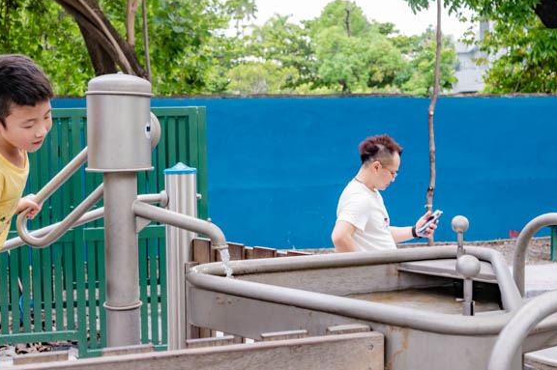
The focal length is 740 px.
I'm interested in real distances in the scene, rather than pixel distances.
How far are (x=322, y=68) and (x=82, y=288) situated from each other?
4245 centimetres

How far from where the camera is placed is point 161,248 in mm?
4859

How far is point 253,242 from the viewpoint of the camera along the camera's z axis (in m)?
9.25

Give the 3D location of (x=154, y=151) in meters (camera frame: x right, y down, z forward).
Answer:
(-0.85, -0.23, 5.01)

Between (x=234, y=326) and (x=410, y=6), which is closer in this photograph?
(x=234, y=326)

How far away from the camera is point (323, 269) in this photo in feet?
8.28

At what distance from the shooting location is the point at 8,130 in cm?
244

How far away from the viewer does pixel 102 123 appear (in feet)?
7.32

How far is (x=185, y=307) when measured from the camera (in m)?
3.42

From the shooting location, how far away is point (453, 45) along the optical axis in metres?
54.7

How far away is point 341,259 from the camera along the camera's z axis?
2.53 metres

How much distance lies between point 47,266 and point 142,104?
2727mm

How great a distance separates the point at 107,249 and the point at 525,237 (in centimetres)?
139

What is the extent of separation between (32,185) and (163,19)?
6.61 metres

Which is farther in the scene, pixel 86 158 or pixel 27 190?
pixel 27 190

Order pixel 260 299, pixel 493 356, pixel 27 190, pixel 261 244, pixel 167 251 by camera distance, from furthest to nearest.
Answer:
pixel 261 244
pixel 27 190
pixel 167 251
pixel 260 299
pixel 493 356

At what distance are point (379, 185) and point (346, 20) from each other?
50.2 meters

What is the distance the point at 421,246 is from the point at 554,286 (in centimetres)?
432

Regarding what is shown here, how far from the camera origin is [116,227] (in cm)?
221

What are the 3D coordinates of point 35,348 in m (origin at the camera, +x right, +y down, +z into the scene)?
(-1.71, 1.15, 5.18)

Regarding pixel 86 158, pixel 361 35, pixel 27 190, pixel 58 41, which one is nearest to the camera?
pixel 86 158

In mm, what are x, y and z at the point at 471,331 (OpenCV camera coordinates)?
(402, 306, 1561)
